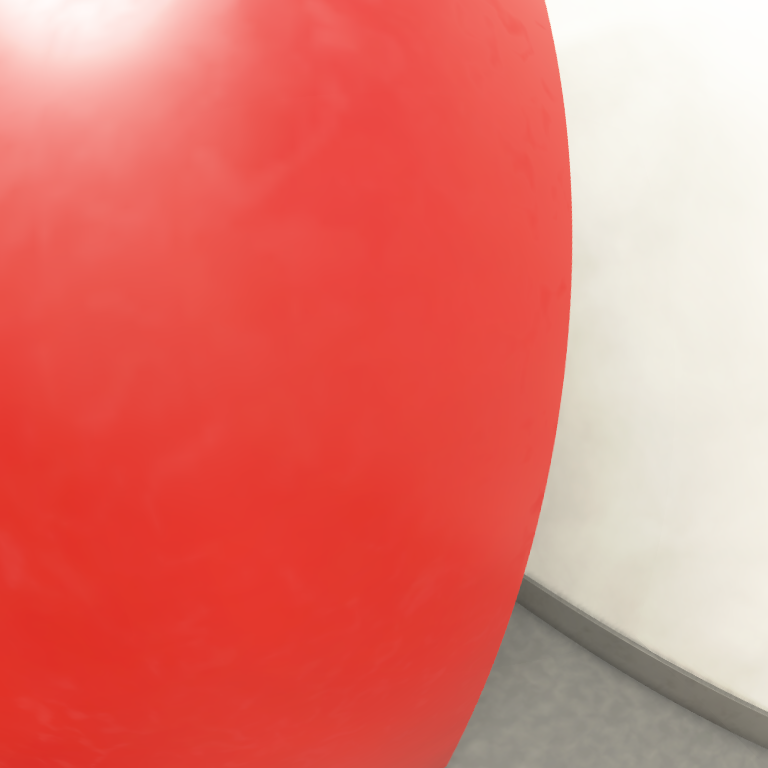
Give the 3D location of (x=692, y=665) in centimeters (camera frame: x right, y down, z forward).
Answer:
(76.4, 69.8, 49.3)

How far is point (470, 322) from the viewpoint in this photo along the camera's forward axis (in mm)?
177

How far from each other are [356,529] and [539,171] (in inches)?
8.82

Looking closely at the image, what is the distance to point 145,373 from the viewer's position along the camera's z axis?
10.2cm

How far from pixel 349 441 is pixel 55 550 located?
13.1cm

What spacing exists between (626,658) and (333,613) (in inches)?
40.80

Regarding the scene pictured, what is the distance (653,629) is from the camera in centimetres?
60.8

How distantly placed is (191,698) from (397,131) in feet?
0.988

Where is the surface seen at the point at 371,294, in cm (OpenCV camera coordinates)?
(-0.5, -3.5, 14.2)

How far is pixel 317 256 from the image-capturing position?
0.126 m

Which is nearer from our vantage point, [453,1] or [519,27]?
[453,1]

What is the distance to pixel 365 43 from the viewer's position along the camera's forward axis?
109 mm

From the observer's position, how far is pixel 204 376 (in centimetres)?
11.4

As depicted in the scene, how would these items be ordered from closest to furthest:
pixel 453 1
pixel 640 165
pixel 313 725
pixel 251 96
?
pixel 251 96 → pixel 453 1 → pixel 313 725 → pixel 640 165

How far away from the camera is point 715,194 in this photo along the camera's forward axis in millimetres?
415

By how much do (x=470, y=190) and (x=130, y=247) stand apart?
14.6 cm

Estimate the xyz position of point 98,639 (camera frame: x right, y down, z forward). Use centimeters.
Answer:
(-12.7, 11.3, 10.1)

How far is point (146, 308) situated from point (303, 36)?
118 mm

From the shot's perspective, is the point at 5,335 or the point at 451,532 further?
the point at 451,532

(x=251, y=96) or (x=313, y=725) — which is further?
(x=313, y=725)

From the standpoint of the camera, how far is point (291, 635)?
161 mm

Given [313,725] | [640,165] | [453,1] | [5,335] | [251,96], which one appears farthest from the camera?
[640,165]

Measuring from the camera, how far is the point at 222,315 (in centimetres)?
11.3
